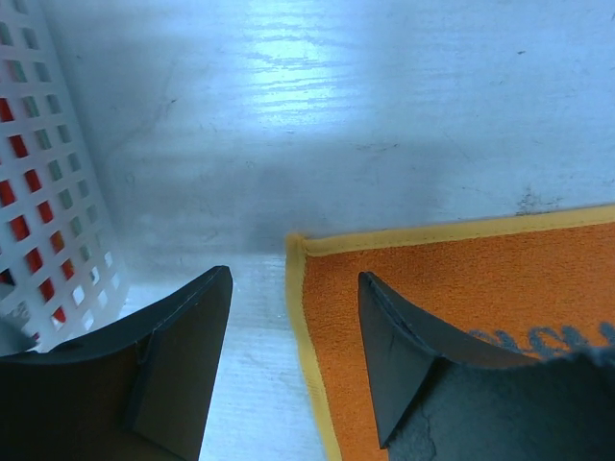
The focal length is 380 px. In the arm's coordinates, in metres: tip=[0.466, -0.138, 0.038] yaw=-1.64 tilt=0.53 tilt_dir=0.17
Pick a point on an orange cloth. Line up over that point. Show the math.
Orange cloth: at (520, 276)
Going straight down, the gripper lands at: (301, 257)
Gap right in the image ~ 0.092 m
Gap up in the image ~ -0.003 m
Image right, in the arm's axes = (cos(yaw), sin(yaw)) = (cos(-1.64), sin(-1.64)) = (-0.069, -0.998)
Image up, in the arm's axes = (-sin(yaw), cos(yaw)) = (0.998, -0.069)
Move = gap right * image right + gap up * image up = 0.092 * (-0.069, -0.998) + (-0.003) * (0.998, -0.069) = (-0.009, -0.092) m
New position = tip + move = (0.466, -0.138) + (-0.009, -0.092) = (0.457, -0.230) m
Length of the move = sqrt((-0.009)**2 + (-0.092)**2) = 0.092 m
Lined up before the move (within 0.02 m)? 0.092 >= 0.02, so no
